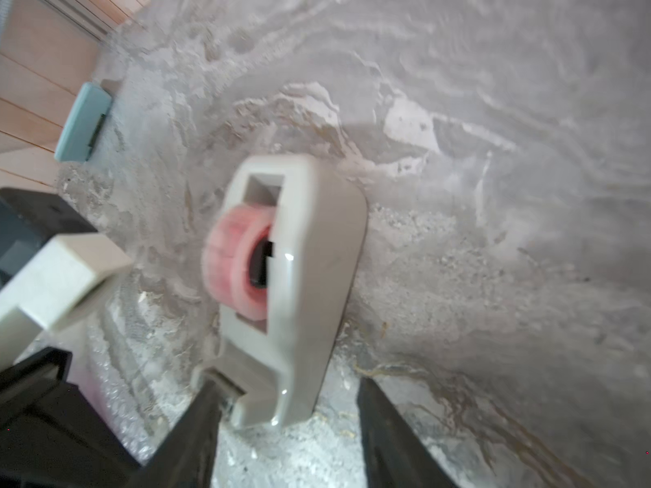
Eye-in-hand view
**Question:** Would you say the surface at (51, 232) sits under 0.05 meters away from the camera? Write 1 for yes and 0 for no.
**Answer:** 0

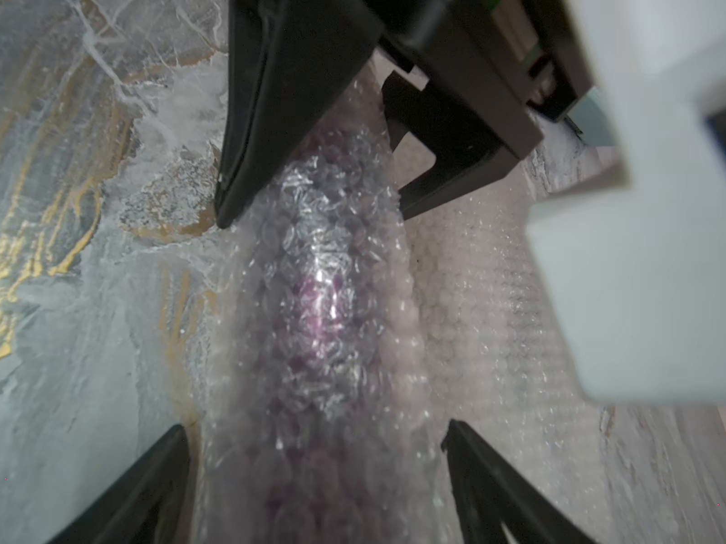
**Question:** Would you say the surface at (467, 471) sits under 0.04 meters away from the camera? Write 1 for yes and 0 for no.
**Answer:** 0

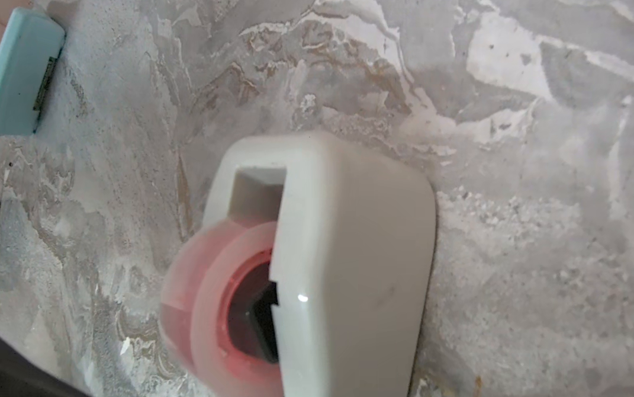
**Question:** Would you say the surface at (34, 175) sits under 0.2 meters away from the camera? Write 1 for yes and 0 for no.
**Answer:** 0

